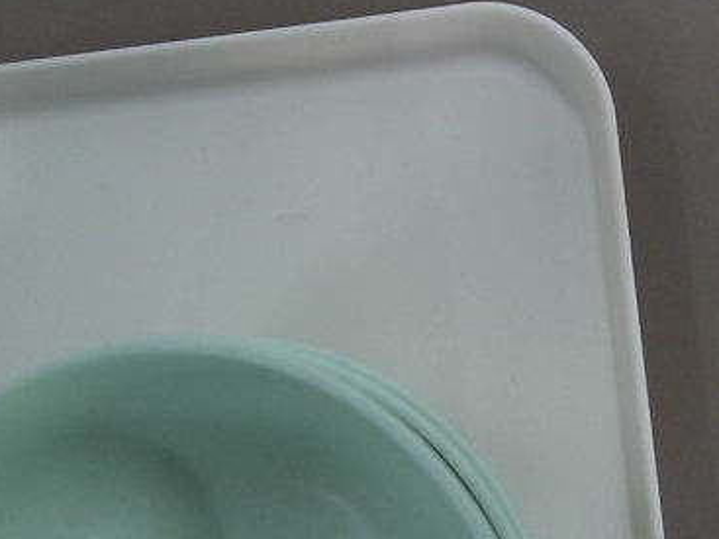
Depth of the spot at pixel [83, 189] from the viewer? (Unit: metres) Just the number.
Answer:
0.27
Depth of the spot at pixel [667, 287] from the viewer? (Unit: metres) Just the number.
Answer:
0.23
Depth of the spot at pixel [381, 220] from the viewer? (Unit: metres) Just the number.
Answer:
0.25
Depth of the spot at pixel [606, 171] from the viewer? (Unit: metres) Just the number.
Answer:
0.23
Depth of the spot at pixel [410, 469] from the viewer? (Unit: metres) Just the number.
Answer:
0.22
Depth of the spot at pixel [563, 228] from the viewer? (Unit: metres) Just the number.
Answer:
0.24
